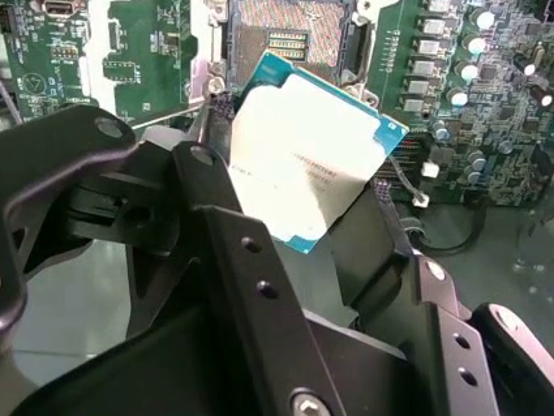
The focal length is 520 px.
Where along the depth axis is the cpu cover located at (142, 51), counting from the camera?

25.8 cm

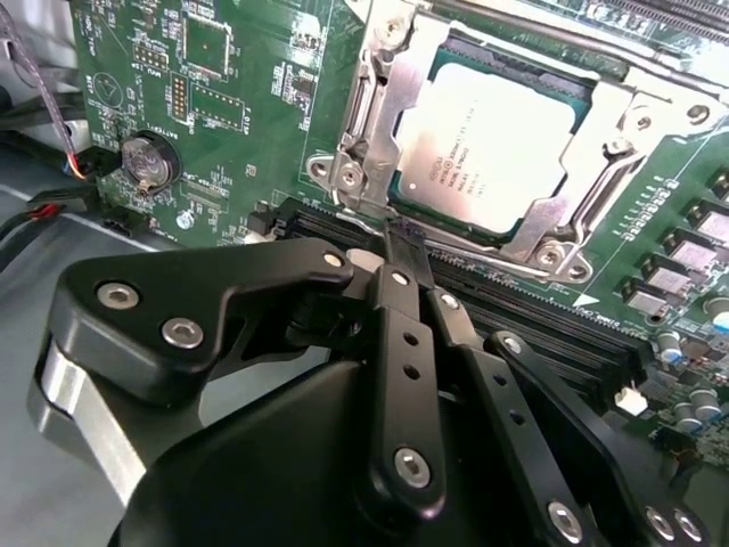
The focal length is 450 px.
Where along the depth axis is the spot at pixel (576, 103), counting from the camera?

11.6 cm

